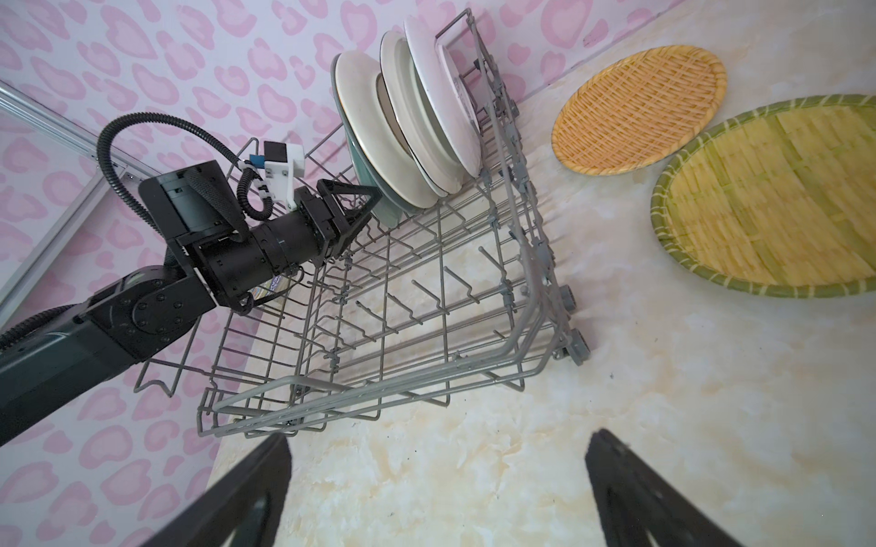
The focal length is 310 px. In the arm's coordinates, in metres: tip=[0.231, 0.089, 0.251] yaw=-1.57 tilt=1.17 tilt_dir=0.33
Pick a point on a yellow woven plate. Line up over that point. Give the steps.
Yellow woven plate: at (640, 109)
Going straight down, the gripper lands at: (607, 475)
Gap right in the picture ≈ 0.146 m
Gap up in the picture ≈ 0.354 m
Picture right, in the arm's axes = (cos(yaw), sin(yaw)) = (cos(-1.57), sin(-1.57)) = (0.001, -1.000)
Picture up, in the arm's axes = (-sin(yaw), cos(yaw)) = (1.000, 0.001)
Move = gap right × picture right + gap up × picture up = 0.146 × (0.001, -1.000) + 0.354 × (1.000, 0.001) = (0.354, -0.146) m
New position = tip + move = (0.231, 0.089) + (0.354, -0.146) = (0.585, -0.057) m
Length of the move = √(0.354² + (-0.146)²) = 0.383 m
Lined up already (within 0.02 m)? 0.383 ≥ 0.02, so no
